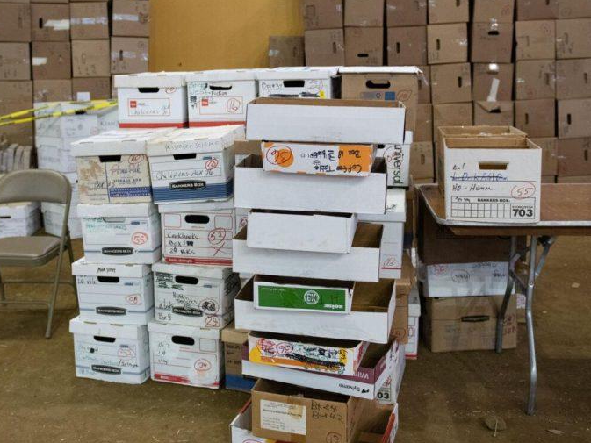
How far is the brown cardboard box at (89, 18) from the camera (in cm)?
565.6
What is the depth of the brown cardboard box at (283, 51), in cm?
598.0
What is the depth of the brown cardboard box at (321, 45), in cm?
560.9
